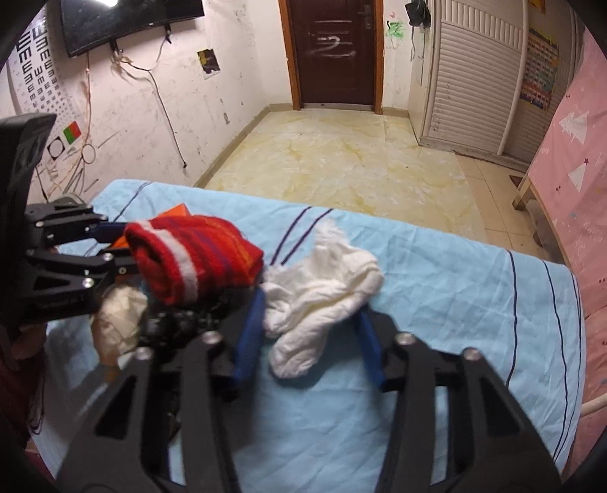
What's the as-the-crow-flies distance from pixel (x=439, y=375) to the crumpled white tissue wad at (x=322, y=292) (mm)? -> Approximately 66 mm.
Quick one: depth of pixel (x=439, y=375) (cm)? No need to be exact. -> Approximately 6 cm.
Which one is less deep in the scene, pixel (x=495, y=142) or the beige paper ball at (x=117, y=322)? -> The beige paper ball at (x=117, y=322).
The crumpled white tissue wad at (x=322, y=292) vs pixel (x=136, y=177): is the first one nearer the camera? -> Yep.
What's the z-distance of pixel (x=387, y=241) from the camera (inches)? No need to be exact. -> Approximately 6 in.
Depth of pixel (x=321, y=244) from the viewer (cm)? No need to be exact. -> Approximately 12 cm.
